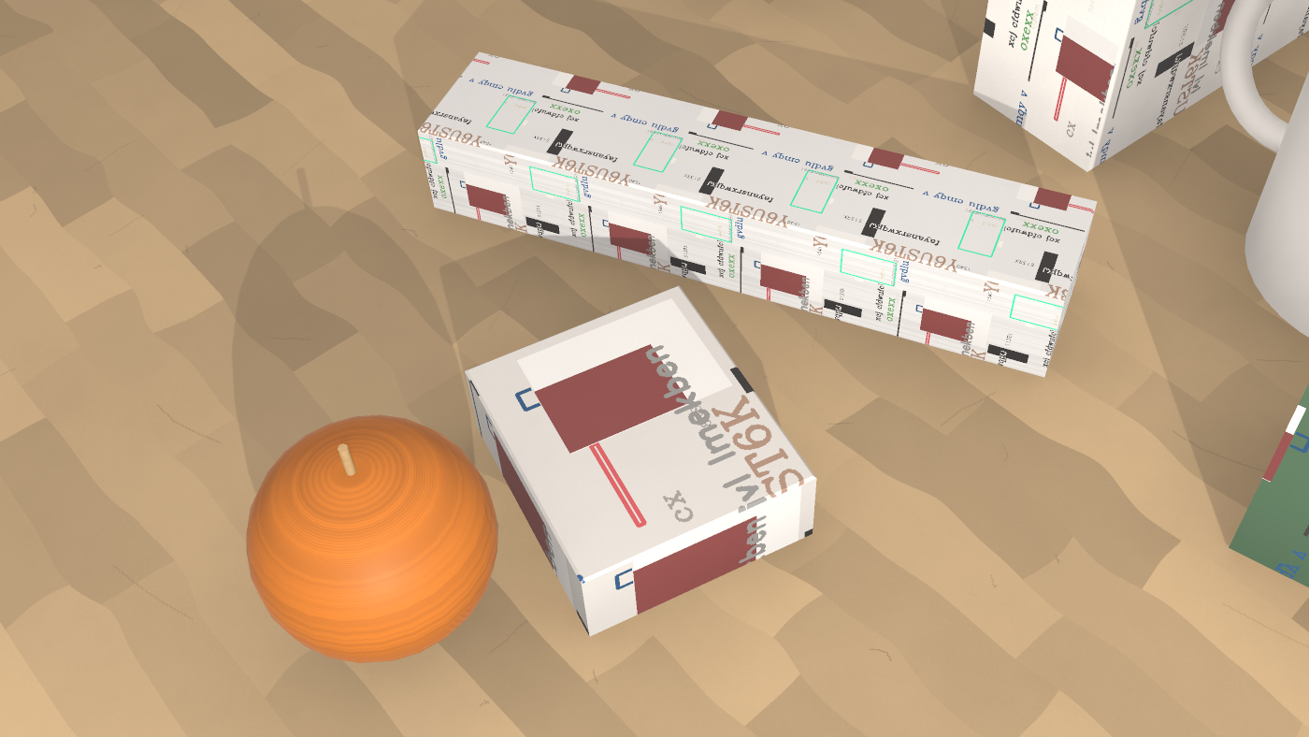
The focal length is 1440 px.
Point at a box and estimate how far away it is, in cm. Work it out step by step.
Position in the image: (762, 209)
Edge pixels: (430, 114), (1071, 289)
Span in pixels = sqrt((1071 - 430)^2 + (289 - 114)^2) = 664 px
True span: about 21.9 cm
Distance from the camera = focal length * true span / span in pixels = 1440 * 21.9 / 664 = 47.5 cm
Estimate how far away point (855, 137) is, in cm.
53.2
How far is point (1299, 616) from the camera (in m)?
0.399
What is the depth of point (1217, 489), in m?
0.426
